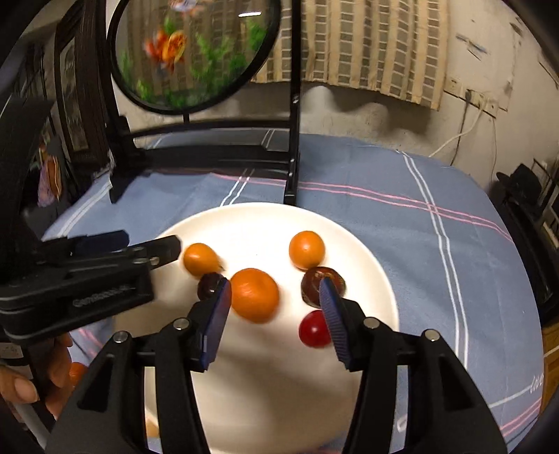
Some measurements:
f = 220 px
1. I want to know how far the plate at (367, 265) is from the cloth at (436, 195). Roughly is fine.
~22 centimetres
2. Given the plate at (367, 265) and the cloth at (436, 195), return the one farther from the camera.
The cloth
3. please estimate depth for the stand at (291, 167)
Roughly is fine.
~28 centimetres
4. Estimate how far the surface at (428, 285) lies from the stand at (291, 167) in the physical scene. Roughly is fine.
~23 centimetres
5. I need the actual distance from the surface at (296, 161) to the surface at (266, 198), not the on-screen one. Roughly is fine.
~7 centimetres
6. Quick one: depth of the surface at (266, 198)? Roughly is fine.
~32 centimetres
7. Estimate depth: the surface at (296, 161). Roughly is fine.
~29 centimetres
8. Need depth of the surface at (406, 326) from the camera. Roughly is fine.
~16 centimetres
